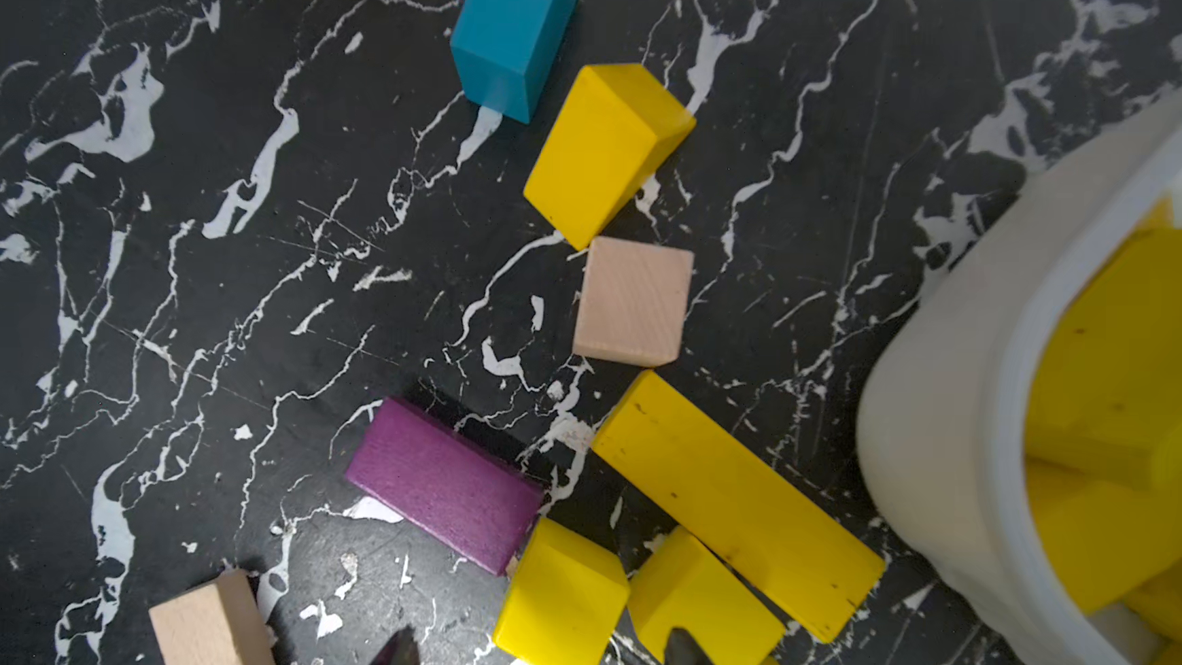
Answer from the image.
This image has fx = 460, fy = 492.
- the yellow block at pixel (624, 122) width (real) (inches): 1.2
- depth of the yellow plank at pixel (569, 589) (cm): 12.6
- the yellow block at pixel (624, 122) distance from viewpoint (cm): 12.8
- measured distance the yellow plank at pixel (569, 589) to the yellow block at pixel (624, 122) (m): 0.122
